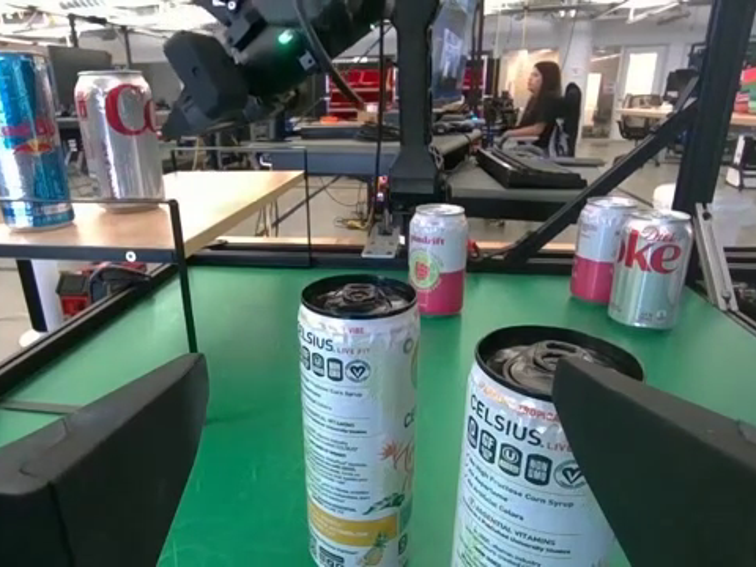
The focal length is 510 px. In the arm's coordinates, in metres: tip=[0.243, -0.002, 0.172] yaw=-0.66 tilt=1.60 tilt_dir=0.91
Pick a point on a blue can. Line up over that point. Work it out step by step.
Blue can: pixel (8, 76)
Spot straight below the gripper: below the image
Gap right in the image ≈ -0.248 m
Gap up in the image ≈ 0.291 m
Image right, in the arm's axes = (cos(yaw), sin(yaw)) = (cos(-0.66), sin(-0.66)) = (0.790, -0.613)
Image up, in the arm's axes = (-sin(yaw), cos(yaw)) = (0.613, 0.790)
Move = gap right · image right + gap up · image up = -0.248 · (0.790, -0.613) + 0.291 · (0.613, 0.790) = (-0.018, 0.382) m
Target = tip + move = (0.243, -0.002) + (-0.018, 0.382) = (0.225, 0.380) m
Length of the move = √((-0.018)² + 0.382²) = 0.382 m
Lined up to begin with (within 0.02 m)? 0.382 ≥ 0.02, so no
